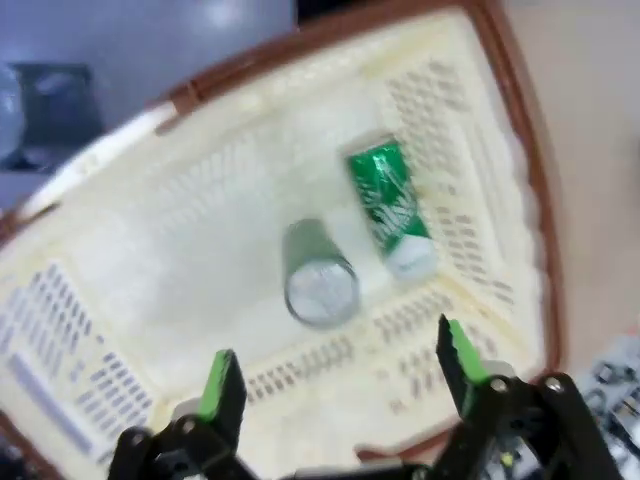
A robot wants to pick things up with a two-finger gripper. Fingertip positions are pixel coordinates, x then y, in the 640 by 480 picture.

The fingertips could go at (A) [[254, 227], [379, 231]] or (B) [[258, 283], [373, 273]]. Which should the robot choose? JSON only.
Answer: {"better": "B", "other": "slips"}

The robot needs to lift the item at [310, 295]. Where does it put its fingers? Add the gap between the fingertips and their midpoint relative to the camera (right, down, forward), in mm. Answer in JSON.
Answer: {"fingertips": [[270, 291], [363, 262]], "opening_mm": 72, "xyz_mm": [-2, 22, 264]}

